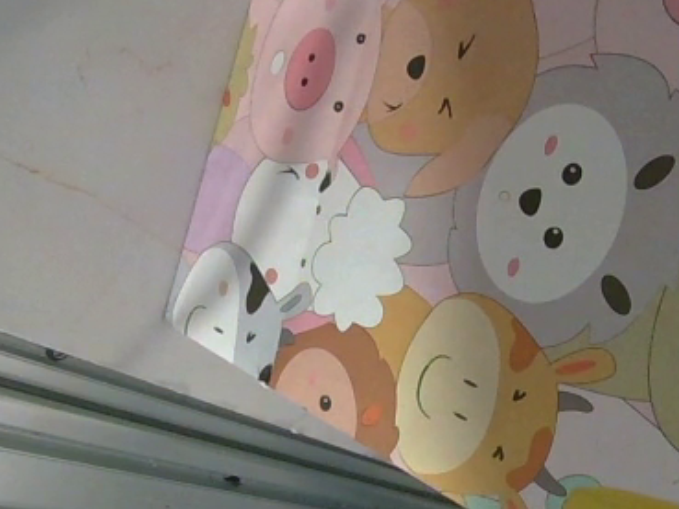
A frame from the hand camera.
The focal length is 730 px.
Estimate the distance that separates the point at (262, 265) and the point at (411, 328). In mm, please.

about 66 mm

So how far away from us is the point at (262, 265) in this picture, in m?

about 0.255 m

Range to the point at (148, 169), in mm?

about 261 mm

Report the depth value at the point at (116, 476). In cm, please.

about 30.2 cm

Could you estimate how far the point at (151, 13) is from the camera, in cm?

about 24.2 cm

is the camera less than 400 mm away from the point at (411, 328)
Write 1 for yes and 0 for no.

1

